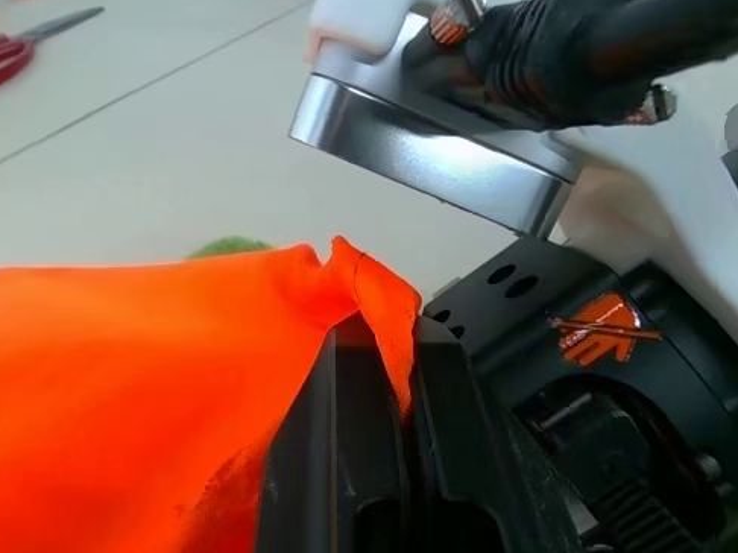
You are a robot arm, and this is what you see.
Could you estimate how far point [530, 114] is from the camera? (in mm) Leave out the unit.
66

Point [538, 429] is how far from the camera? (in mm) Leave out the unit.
93

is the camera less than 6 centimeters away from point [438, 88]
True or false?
False.

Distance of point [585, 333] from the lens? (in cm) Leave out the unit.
9

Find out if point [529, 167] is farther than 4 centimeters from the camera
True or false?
True.

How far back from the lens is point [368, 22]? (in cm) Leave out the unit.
8

